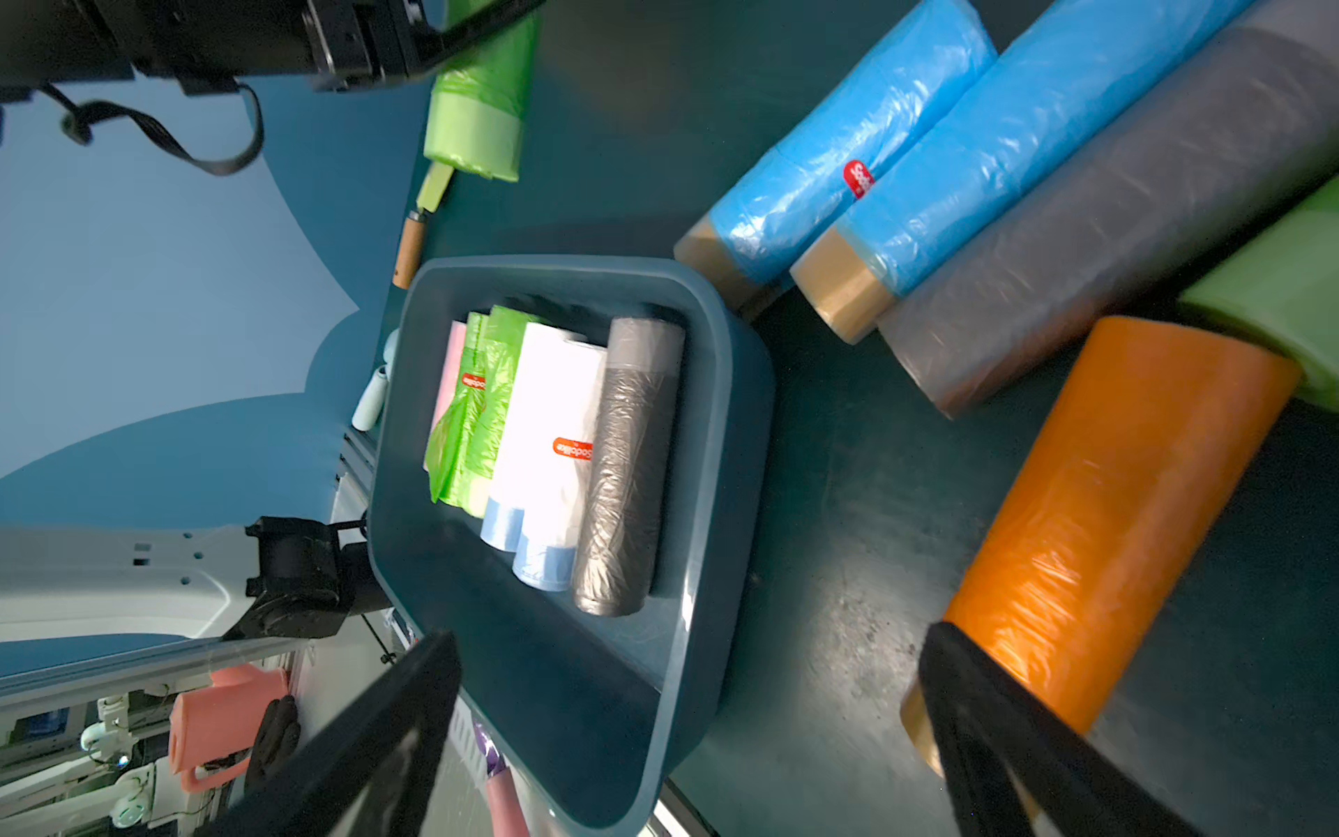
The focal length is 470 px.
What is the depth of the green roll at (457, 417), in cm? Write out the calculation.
Physical size ≈ 14.4 cm
Opposite edges: (439, 501), (480, 314)
Size in the image = √((480 - 439)² + (501 - 314)²) = 191 px
Distance = focal length × physical size / size in the image = 470 × 14.4 / 191 = 35.4 cm
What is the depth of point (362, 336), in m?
0.680
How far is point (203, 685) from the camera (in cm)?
69.6
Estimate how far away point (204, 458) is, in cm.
60.1
